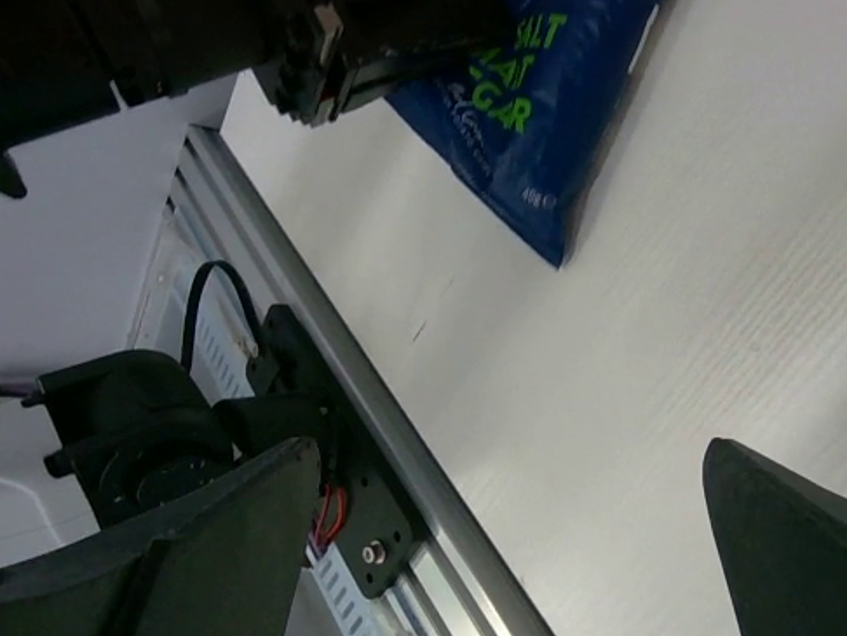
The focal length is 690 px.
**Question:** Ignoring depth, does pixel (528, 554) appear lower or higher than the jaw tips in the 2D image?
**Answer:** lower

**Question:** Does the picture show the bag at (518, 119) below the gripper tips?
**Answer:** nope

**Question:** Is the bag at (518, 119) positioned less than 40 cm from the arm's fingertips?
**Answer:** yep

